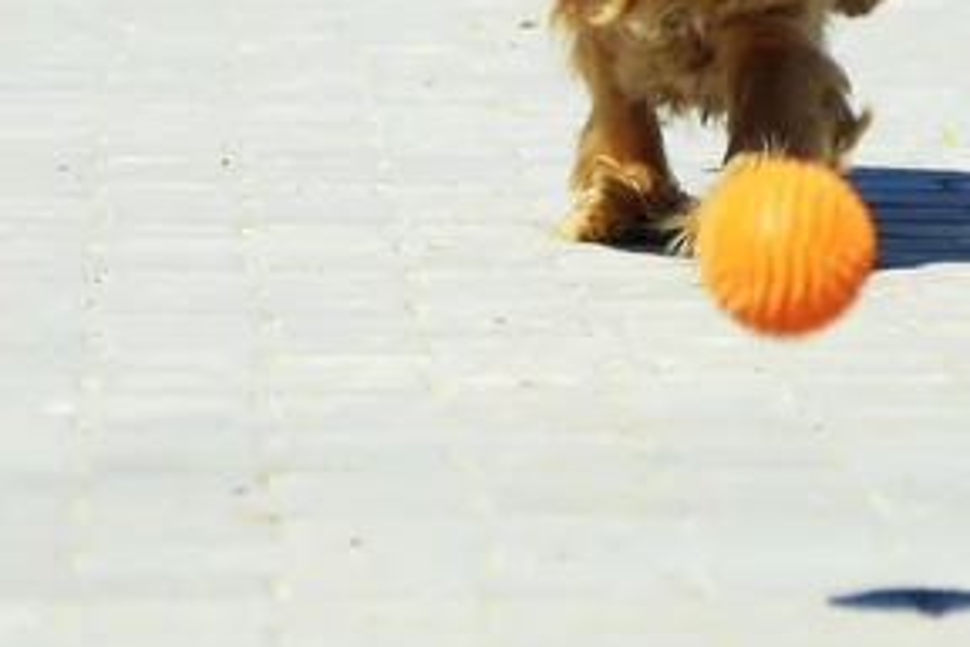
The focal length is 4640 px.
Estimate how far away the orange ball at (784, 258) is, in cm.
609.4
